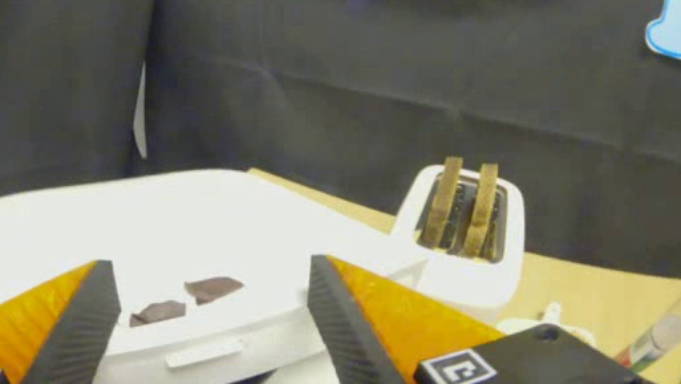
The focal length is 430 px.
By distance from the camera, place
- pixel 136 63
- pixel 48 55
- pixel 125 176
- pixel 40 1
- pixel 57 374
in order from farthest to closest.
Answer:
pixel 125 176
pixel 136 63
pixel 48 55
pixel 40 1
pixel 57 374

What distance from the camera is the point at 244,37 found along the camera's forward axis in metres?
0.71

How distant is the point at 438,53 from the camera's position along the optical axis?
25.40 inches

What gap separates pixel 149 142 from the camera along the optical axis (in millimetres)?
934

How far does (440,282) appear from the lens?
36.1cm

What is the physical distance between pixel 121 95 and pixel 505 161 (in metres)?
0.79

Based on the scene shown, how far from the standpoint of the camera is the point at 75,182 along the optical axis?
78.9cm

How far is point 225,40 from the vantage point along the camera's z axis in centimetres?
72.7

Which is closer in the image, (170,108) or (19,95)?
(19,95)

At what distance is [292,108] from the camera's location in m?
0.78

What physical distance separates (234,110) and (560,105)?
0.62 metres

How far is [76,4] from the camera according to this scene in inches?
23.15

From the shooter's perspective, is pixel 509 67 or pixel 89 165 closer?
pixel 509 67

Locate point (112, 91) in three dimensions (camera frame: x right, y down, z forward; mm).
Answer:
(-471, -227, 760)

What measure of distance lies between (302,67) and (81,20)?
1.432ft

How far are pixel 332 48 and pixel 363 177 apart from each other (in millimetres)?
290

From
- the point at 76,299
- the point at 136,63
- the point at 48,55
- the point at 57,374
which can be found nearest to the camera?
the point at 57,374

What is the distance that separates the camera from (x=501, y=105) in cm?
66.9

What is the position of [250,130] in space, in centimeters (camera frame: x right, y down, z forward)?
(-18.2, -13.9, 83.1)

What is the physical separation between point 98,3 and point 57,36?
11.5 centimetres

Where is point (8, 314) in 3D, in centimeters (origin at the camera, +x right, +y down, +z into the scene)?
(-9.1, 5.0, 9.5)

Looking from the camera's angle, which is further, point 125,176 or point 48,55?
point 125,176

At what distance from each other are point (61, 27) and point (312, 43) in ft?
1.54
